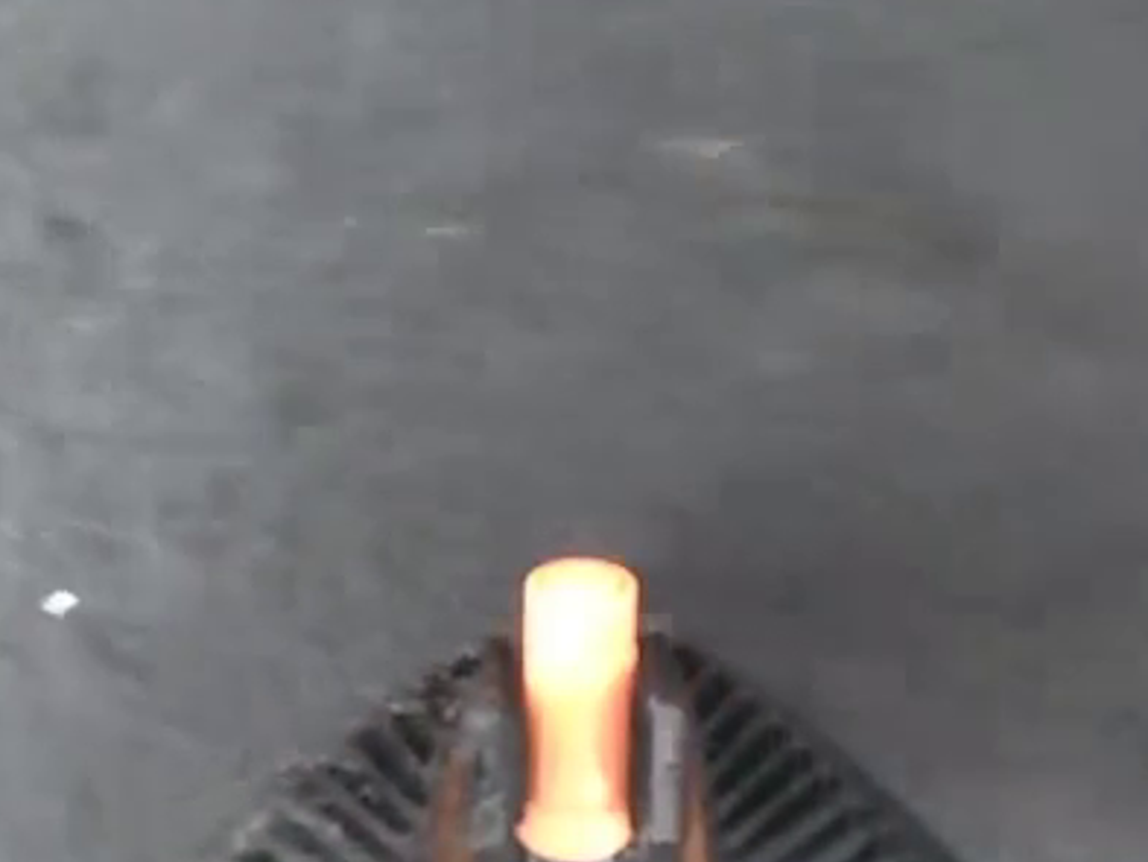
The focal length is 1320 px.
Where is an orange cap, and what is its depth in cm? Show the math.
Pixel: (579, 699)
Edges: (524, 711), (632, 711)
Size in the image = 632 - 524 = 108 px
Physical size ≈ 1.0 cm
Distance = focal length · physical size / size in the image = 1320 · 1.0 / 108 = 12.2 cm
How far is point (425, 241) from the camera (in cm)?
12.2
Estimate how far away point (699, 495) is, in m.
0.133
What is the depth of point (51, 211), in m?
0.123
